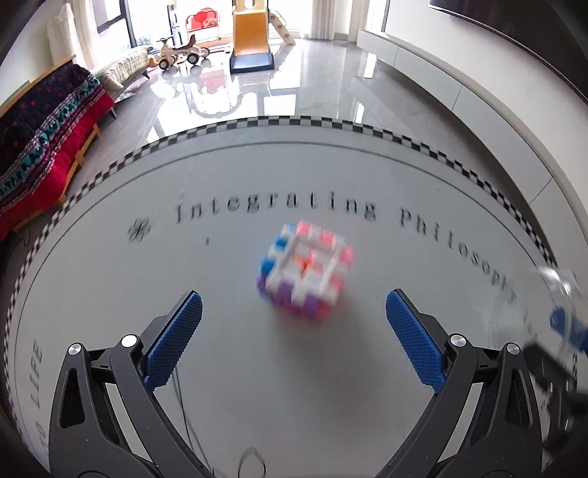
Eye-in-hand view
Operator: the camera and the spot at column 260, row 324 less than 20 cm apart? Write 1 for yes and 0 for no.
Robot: 1
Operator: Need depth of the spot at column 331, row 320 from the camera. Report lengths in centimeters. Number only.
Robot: 12.8
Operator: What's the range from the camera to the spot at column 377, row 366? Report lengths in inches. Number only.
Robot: 4.4
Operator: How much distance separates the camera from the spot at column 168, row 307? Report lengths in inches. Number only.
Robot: 5.0
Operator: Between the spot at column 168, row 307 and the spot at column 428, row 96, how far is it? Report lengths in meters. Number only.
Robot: 1.837
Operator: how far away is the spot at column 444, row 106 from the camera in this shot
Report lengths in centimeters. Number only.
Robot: 106.5
